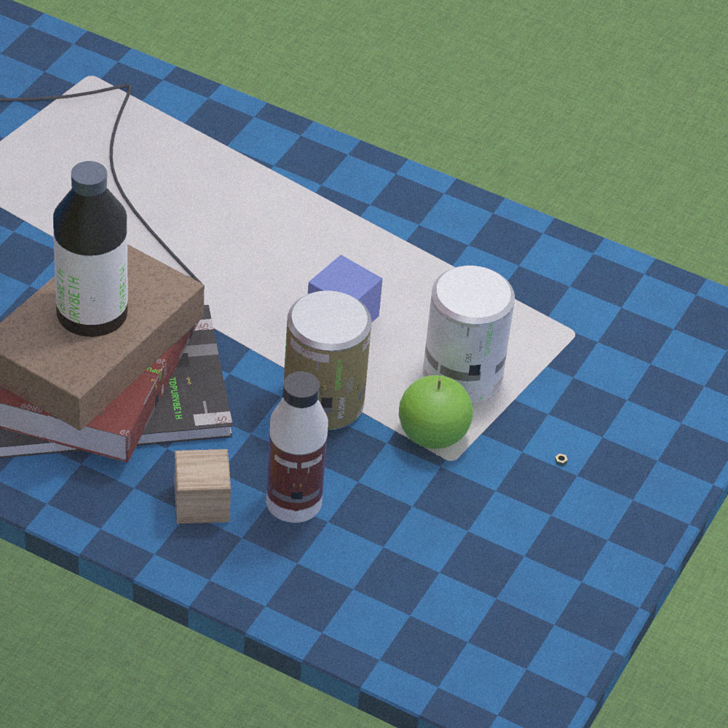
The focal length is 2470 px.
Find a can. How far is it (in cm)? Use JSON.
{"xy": [469, 329], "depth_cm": 217.3}
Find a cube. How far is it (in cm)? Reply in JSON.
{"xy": [202, 486], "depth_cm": 209.7}
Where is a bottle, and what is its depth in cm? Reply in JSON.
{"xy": [90, 255], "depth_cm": 208.0}
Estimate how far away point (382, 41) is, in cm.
381.3
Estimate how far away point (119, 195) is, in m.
2.414
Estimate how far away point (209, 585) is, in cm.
208.1
